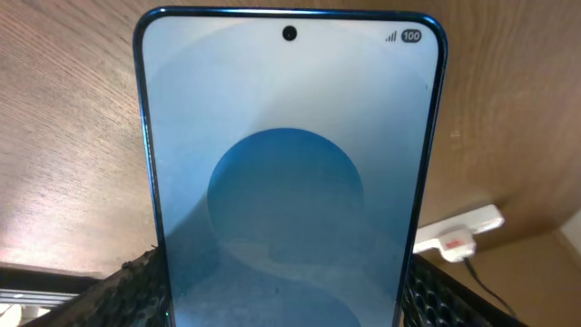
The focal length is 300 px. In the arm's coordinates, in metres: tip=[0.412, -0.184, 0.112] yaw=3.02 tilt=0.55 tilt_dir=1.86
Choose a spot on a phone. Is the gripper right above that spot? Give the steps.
Phone: at (289, 94)
Going straight down, the gripper lands at: (288, 268)
Gap right in the picture ≈ 0.006 m
Gap up in the picture ≈ 0.048 m
Picture right, in the arm's axes = (cos(yaw), sin(yaw)) = (cos(3.02), sin(3.02)) = (-0.993, 0.121)
Picture up, in the arm's axes = (-sin(yaw), cos(yaw)) = (-0.121, -0.993)
Move = gap right * picture right + gap up * picture up = 0.006 * (-0.993, 0.121) + 0.048 * (-0.121, -0.993) = (-0.012, -0.047) m
New position = tip + move = (0.412, -0.184) + (-0.012, -0.047) = (0.400, -0.231) m
Length of the move = sqrt((-0.012)^2 + (-0.047)^2) = 0.049 m
Lined up (within 0.02 m)? 0.049 >= 0.02, so no
